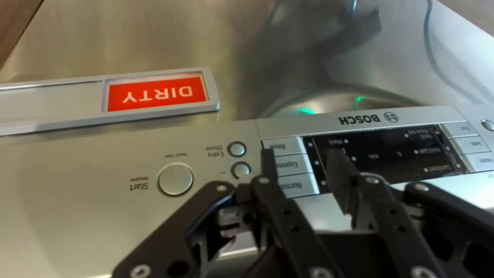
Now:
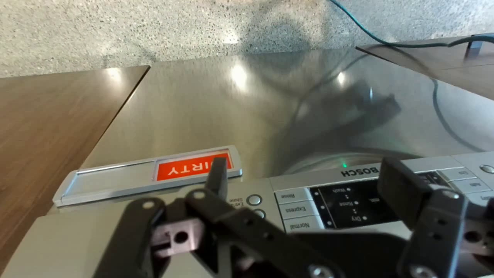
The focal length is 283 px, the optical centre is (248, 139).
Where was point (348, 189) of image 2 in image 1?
[345, 141]
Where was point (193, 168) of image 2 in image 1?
[157, 96]
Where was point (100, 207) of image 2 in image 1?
[30, 146]
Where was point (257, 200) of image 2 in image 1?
[241, 150]
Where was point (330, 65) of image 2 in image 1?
out of view
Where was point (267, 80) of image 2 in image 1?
out of view
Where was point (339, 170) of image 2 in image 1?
[337, 115]
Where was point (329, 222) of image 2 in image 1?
[322, 182]
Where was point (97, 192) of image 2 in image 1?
[23, 123]
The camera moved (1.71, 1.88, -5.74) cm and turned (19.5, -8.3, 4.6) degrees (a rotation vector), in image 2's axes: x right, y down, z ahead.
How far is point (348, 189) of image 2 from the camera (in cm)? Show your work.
Match in image 1: (345, 141)
Lens distortion: small
Corrected for the turn = (345, 141) rotated by (-19.5, 8.3, -4.6) degrees = (406, 234)
Shift in x = 406 - 348 = 58 px
Pixels from centre = 406 - 248 = 158 px
Depth = (focal length * move right - pixels from centre * move ahead) / shift = (283 * 1.71 - 158 * (-5.74)) / 58 = (483.93 - (-906.92)) / 58 = 1390.85 / 58 = 24.0 cm
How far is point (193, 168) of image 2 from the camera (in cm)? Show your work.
Match in image 1: (157, 96)
Lens distortion: small
Corrected for the turn = (157, 96) rotated by (-19.5, 8.3, -4.6) degrees = (201, 199)
Shift in y = 199 - 168 = 31 px
Pixels from centre = 199 - 139 = 60 px
Depth = (focal length * move down - pixels from centre * move ahead) / shift = (283 * 1.88 - 60 * (-5.74)) / 31 = (532.04 - (-344.4)) / 31 = 876.44 / 31 = 28.3 cm
